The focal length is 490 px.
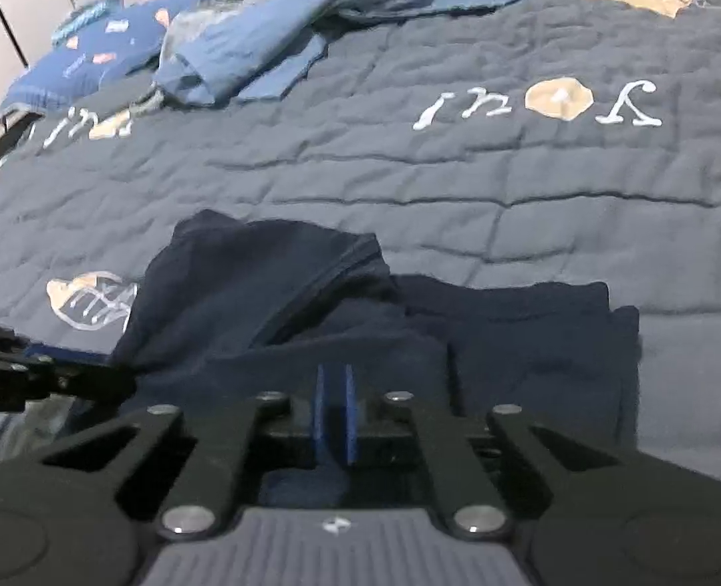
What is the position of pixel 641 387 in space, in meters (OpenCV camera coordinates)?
(0.121, 0.043, 0.188)

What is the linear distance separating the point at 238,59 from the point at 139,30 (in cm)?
61.7

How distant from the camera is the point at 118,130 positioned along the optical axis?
546 mm

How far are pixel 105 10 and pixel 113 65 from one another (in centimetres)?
32.2

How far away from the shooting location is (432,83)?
1.389 ft

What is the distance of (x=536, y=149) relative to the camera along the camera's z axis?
0.318 metres

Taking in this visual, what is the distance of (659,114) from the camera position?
1.010 ft

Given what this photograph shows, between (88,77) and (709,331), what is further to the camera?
(88,77)

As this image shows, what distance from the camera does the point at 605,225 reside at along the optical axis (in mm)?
259

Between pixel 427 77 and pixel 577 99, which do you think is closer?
pixel 577 99

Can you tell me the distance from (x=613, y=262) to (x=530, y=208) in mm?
64

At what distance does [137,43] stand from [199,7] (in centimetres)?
35.1

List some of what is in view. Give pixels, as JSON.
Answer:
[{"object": "navy garment", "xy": [274, 303]}]

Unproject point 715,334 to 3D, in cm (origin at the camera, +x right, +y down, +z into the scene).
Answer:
(16.6, 2.3, 19.0)

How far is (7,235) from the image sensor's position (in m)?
0.447

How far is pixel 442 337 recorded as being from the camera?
18.5 centimetres

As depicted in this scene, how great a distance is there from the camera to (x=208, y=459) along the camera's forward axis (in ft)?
0.248
